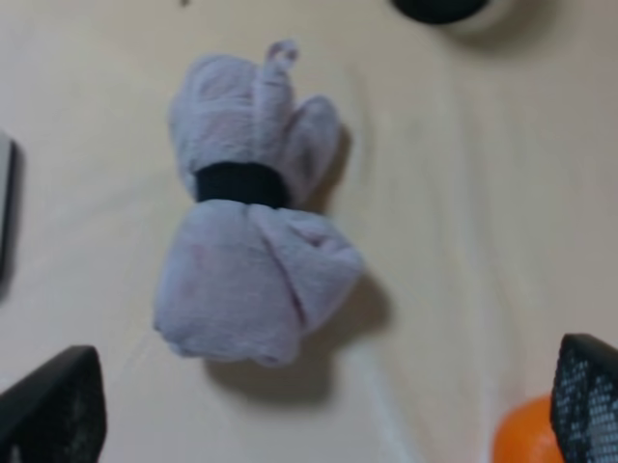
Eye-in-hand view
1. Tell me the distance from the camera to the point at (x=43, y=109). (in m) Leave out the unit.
0.460
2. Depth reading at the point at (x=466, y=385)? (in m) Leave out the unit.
0.343
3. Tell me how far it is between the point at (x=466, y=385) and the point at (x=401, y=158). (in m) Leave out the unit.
0.149
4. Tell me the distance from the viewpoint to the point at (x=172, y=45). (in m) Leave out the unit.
0.452
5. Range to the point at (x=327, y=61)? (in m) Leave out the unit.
0.421
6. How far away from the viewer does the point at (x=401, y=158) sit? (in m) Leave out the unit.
0.390
